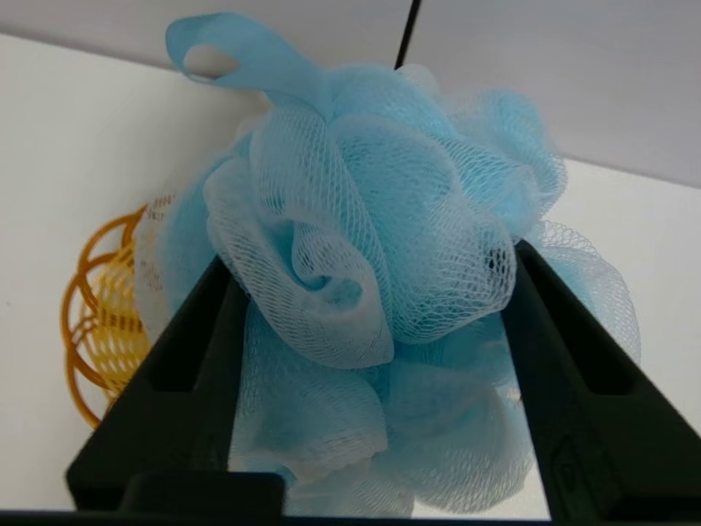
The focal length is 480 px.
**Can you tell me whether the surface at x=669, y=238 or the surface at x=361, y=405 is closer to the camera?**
The surface at x=361, y=405

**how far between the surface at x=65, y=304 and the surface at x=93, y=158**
Approximately 3.2 in

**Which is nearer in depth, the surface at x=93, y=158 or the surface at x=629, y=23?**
The surface at x=629, y=23

